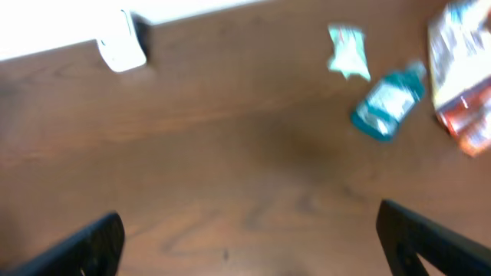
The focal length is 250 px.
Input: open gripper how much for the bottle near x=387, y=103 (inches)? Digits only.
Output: 2.8
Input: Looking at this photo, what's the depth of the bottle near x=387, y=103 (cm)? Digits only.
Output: 43.1
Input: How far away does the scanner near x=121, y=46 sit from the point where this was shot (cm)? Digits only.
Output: 54.6
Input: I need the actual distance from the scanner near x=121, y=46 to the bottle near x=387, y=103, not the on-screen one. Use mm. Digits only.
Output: 552
